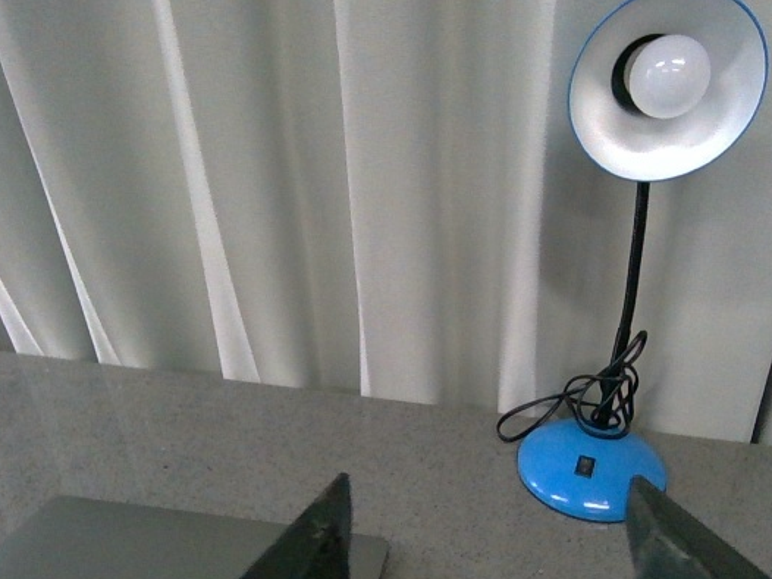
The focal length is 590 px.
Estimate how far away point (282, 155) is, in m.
0.585
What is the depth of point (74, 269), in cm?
65.8
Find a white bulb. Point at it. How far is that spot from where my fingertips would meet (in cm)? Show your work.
Where the fingertips would meet: at (476, 489), depth: about 10.0 cm
White bulb: at (669, 75), depth: about 35.5 cm
Ahead = object depth - fingertip depth = 35.5 - 10.0 = 25.5 cm
Right of the fingertips: about 13.9 cm
Down from the fingertips: about -19.6 cm
Straight-line distance = sqrt(ahead^2 + right^2 + down^2) = sqrt(25.5^2 + 13.9^2 + (-19.6)^2) = 35.0 cm
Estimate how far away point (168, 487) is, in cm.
54.2
